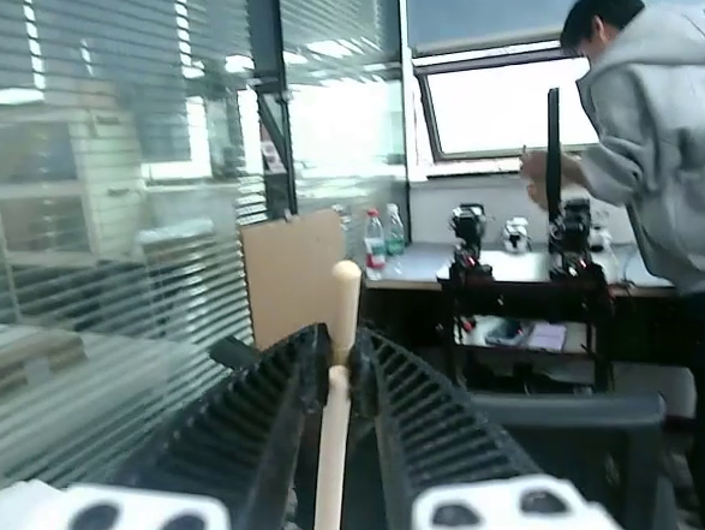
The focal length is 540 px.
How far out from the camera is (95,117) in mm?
848

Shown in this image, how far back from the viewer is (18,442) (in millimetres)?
771

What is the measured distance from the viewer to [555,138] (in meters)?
1.364

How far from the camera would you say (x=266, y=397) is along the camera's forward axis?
103 mm

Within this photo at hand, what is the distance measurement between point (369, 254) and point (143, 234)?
0.889 m

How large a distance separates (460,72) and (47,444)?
1.747 metres

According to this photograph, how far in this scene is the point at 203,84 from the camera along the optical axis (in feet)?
3.435

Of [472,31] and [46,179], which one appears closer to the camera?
[46,179]

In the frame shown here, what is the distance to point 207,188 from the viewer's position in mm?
1080

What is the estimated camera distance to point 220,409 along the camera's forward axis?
99mm

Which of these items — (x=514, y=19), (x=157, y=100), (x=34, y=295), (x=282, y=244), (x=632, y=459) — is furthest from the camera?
(x=514, y=19)

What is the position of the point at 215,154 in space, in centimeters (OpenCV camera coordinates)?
(-27.4, -22.2, 109.2)

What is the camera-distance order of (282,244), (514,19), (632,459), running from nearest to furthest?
(632,459) < (282,244) < (514,19)

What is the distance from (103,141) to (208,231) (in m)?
0.280

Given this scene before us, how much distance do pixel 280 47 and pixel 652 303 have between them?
129.2 cm

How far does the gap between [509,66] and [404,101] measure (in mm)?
394

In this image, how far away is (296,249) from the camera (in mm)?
1314

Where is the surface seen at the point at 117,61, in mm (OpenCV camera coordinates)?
(-376, -325, 875)

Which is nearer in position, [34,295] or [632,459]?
[632,459]

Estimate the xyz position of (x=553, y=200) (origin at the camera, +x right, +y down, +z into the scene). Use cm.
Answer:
(53.3, -17.3, 142.7)

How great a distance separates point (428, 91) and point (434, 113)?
0.083 metres

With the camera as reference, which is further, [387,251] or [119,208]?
[387,251]

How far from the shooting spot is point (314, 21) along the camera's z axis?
1.358 meters
